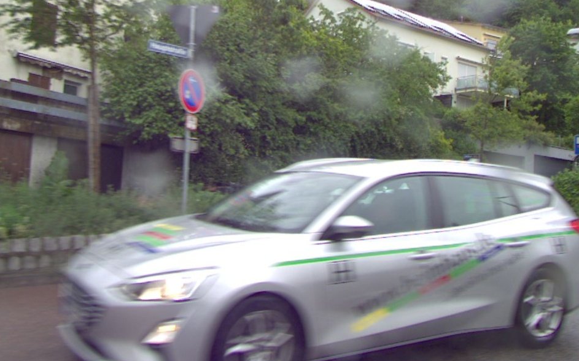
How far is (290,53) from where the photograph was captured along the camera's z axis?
26.5 m

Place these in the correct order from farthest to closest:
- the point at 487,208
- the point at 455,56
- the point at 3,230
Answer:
1. the point at 455,56
2. the point at 3,230
3. the point at 487,208

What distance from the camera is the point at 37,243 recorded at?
21.4 feet

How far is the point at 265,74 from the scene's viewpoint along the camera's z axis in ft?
72.7

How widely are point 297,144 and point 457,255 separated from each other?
64.7ft

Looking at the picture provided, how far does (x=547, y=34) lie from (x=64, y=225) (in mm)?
53883

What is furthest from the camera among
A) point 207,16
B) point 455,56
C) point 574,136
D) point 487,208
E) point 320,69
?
point 455,56

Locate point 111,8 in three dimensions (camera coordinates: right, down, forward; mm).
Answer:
(-2856, -2643, 9325)

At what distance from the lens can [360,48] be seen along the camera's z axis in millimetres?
30083

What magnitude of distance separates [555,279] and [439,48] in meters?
48.2

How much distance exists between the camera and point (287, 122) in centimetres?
2457

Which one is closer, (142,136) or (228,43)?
(228,43)

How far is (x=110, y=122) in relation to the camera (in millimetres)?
21005

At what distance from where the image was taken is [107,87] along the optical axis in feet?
66.5

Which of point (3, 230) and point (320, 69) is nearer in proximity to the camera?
point (3, 230)

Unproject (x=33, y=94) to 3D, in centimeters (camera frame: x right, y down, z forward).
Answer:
(-801, -260, 1804)

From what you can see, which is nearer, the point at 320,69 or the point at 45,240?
the point at 45,240

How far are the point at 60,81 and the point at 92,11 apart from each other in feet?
49.1

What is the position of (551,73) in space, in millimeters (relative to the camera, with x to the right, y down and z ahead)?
(21946, -8780, 53827)

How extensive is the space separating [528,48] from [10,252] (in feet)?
182

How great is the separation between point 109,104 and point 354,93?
1154 cm

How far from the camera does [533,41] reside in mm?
54497

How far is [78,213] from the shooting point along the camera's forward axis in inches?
276
